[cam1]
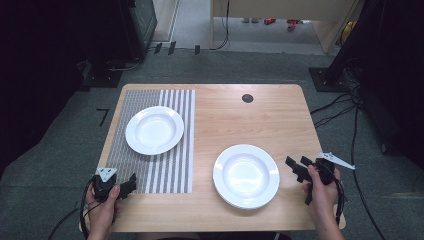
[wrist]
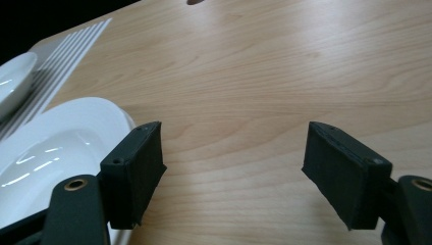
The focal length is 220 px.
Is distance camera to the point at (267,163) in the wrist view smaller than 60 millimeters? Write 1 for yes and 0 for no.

0

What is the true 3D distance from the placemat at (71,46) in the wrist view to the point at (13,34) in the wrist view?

1028 millimeters

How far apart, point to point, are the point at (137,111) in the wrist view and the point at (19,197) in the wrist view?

128 millimeters

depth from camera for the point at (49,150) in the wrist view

204 millimeters

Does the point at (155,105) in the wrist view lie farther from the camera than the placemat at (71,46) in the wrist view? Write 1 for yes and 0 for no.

0

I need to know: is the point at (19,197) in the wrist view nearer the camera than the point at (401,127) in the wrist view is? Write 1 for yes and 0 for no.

0

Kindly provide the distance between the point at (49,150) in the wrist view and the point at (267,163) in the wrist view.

196 millimeters

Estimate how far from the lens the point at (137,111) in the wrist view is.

241 millimeters

